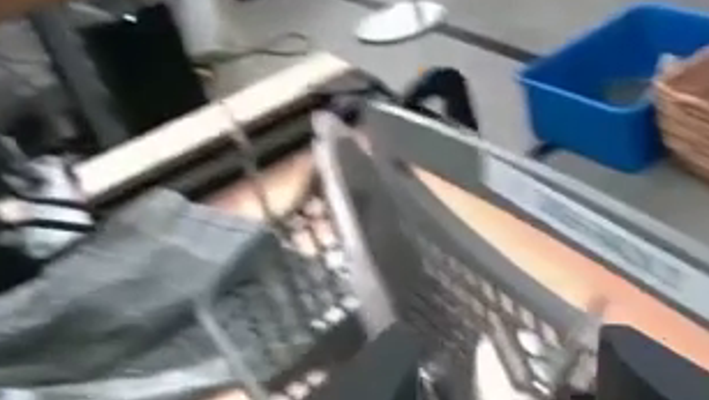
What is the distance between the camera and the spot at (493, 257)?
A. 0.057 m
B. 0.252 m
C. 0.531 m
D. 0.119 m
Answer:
B
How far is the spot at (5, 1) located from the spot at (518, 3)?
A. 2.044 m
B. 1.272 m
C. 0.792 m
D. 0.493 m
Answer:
A
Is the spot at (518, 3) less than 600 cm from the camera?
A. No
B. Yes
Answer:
B
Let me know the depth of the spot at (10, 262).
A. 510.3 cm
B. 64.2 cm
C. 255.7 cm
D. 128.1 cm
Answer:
B
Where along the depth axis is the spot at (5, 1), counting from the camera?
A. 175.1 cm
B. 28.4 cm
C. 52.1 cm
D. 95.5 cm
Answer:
A
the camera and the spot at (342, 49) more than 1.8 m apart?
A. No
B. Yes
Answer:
B
